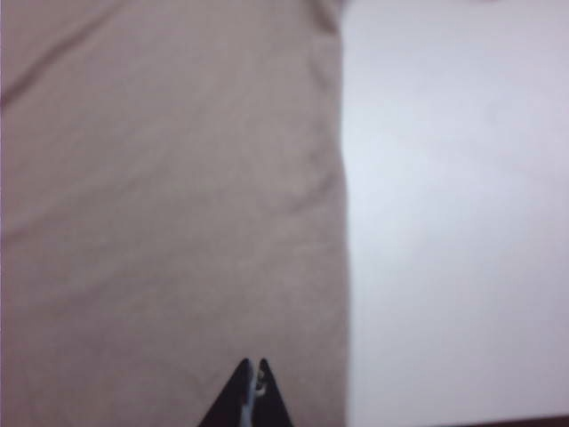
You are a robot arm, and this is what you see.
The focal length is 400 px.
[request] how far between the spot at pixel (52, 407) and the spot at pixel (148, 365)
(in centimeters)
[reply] 6.2 centimeters
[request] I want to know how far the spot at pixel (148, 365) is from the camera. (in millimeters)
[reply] 232 millimeters
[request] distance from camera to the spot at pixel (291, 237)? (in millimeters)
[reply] 245 millimeters
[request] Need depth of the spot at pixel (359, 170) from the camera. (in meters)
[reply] 0.253 meters
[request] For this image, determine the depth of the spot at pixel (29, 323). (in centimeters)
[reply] 25.9 centimeters
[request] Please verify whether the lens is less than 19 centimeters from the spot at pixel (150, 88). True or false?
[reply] false
